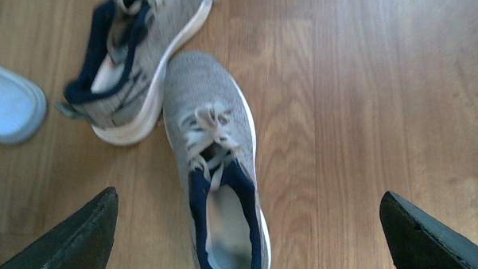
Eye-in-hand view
<question>How much more must the gripper move forward for its fingers to be level with the tipped sneaker at (148,44) (millimeters)? No need to be exact.</question>
<answer>263</answer>
<question>Please report the distance between the lens and the upright sneaker at (215,172). [millimeters] No need to be exact.</question>
<answer>271</answer>
<question>How far left/right must the TCP travel to sit in line with the upright sneaker at (215,172) (millimeters)? No need to be exact. Use signs: + is right.</question>
<answer>-15</answer>
<question>How big is the sideways gap from the hand to the tipped sneaker at (148,44), and which way (millimeters)? No need to be exact. Count right as positive.</question>
<answer>-90</answer>
